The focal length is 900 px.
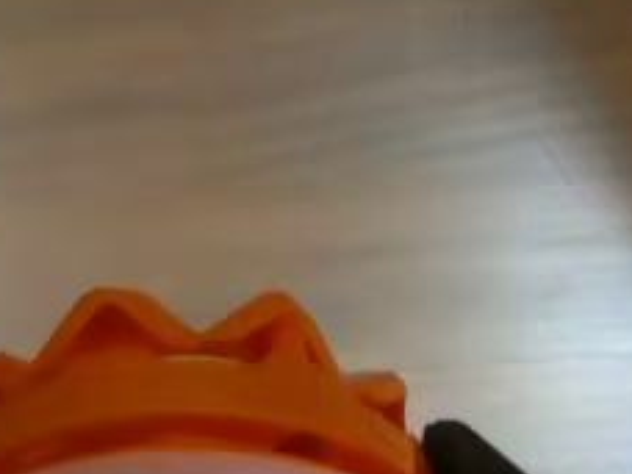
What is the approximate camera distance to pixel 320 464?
0.247 feet

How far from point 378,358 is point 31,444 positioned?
15.9 cm

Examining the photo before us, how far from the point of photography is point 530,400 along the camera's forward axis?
0.797 feet

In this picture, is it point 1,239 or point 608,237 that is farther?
point 608,237

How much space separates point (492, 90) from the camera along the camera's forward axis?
0.186m

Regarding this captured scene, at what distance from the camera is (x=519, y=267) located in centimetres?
21.5

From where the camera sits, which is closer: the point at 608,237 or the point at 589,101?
the point at 589,101

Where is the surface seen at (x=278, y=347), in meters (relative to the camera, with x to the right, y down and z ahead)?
(-0.004, 0.010, 0.086)

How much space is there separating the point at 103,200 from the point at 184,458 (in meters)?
0.124

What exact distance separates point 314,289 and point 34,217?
0.065 m

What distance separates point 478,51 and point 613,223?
5.7cm

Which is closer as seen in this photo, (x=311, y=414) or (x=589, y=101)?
(x=311, y=414)

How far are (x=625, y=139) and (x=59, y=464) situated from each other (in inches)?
6.24

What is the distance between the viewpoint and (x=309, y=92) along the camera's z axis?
0.180m

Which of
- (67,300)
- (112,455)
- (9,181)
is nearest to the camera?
(112,455)

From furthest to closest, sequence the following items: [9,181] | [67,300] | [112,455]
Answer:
[67,300], [9,181], [112,455]

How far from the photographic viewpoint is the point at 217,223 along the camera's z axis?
0.195m

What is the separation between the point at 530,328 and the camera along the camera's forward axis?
228 millimetres

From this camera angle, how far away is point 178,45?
169mm

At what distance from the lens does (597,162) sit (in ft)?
0.661

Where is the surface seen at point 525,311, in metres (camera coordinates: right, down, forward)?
(0.048, 0.017, 0.224)

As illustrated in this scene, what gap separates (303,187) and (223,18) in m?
0.043

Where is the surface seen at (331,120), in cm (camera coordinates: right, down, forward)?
(0.3, -2.4, 18.5)
